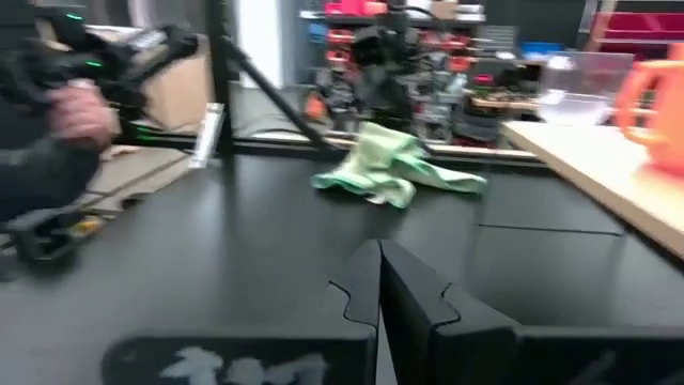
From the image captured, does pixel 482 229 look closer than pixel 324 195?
Yes

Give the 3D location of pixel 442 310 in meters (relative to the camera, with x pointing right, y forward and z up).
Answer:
(0.018, 0.061, -0.021)

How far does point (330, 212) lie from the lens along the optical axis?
50.9 cm

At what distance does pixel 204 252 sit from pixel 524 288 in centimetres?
35.3

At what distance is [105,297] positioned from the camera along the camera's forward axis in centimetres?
32.4

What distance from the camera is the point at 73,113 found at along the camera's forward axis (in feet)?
1.717

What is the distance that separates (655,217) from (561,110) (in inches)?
8.42

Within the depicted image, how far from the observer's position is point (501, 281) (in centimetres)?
36.9

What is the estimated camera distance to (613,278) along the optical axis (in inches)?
15.01

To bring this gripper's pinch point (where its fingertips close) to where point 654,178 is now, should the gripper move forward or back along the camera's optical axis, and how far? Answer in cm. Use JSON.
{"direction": "forward", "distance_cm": 14.9}

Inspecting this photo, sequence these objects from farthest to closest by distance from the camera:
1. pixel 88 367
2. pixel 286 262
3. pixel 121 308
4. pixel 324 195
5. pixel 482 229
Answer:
pixel 324 195 > pixel 482 229 > pixel 286 262 > pixel 121 308 > pixel 88 367

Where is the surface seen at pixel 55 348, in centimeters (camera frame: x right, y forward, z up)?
(-22.7, 26.9, -12.1)

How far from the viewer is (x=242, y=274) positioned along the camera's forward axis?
36.6cm

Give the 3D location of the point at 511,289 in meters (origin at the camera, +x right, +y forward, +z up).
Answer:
(0.176, 0.358, -0.099)

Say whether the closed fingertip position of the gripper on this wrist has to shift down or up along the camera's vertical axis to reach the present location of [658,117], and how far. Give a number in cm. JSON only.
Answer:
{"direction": "up", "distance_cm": 7.7}

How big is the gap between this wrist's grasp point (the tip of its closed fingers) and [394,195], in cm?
43.5

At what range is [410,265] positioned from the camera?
0.268 feet

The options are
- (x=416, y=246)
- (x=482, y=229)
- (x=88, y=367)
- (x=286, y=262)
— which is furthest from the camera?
(x=482, y=229)

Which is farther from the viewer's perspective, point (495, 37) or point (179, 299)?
point (495, 37)

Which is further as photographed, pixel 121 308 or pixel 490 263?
pixel 490 263

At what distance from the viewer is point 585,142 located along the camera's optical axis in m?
0.358

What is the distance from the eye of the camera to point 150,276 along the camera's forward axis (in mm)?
356

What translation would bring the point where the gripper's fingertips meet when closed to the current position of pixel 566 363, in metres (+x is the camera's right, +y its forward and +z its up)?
(0.012, -0.075, 0.002)

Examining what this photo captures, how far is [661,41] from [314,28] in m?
3.873

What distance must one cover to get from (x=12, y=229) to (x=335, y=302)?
442 millimetres

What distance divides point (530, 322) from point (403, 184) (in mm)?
271

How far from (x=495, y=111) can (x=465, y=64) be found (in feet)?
1.788
